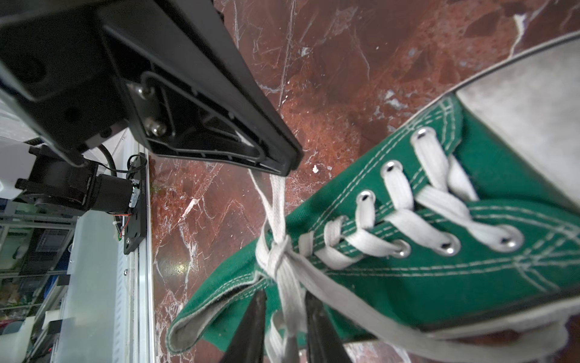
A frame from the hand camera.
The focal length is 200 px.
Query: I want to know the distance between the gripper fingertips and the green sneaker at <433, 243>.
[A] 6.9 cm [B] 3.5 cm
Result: A
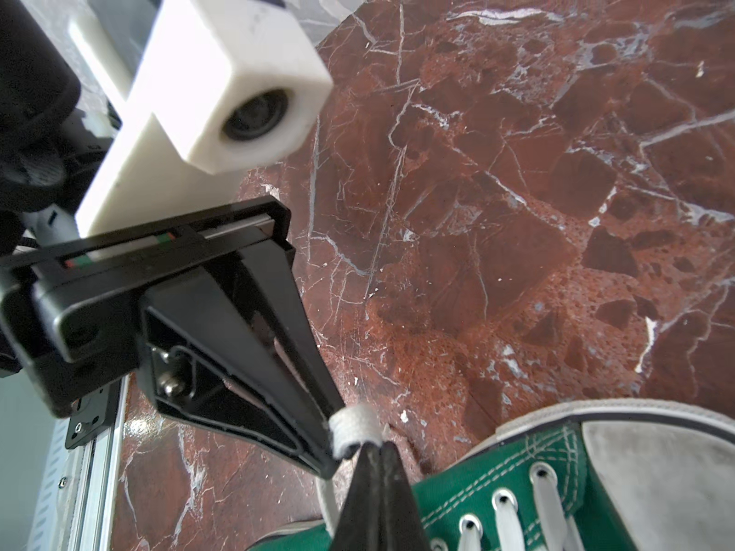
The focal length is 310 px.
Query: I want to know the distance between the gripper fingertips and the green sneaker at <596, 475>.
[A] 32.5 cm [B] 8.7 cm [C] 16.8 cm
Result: B
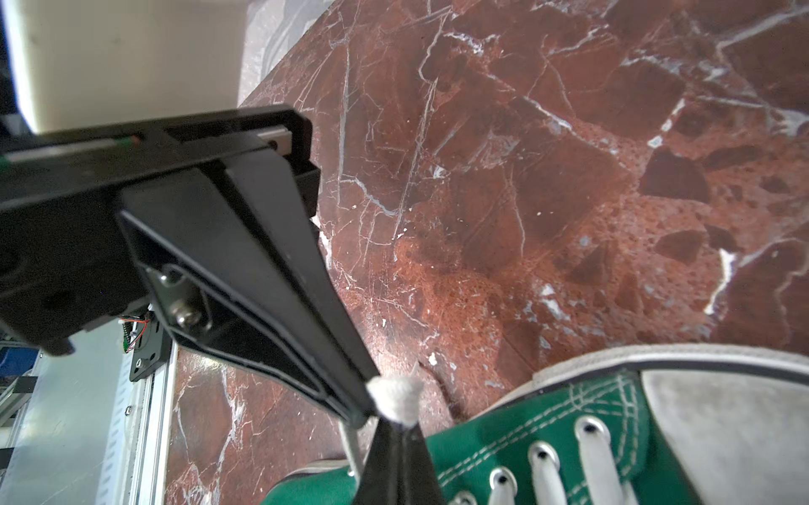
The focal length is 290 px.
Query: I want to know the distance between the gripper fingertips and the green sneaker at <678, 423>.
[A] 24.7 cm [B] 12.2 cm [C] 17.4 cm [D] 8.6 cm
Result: D
